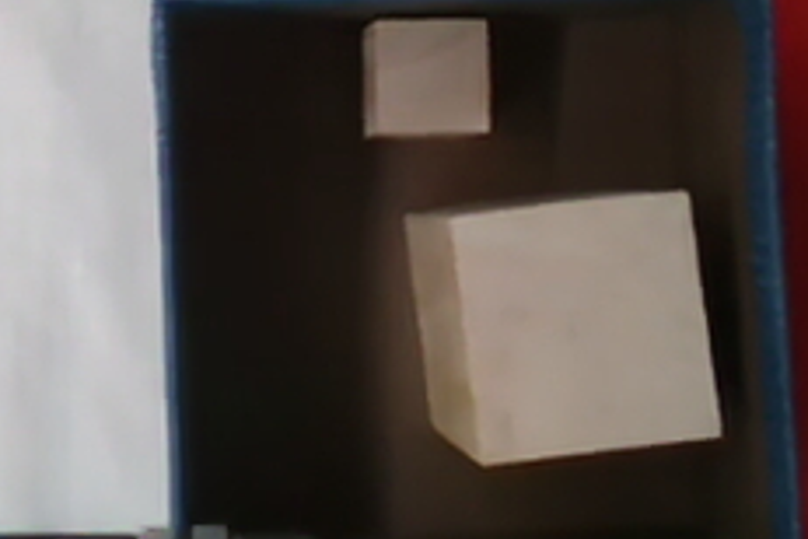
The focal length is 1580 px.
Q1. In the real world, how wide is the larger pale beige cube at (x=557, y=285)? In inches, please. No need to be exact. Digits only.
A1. 3

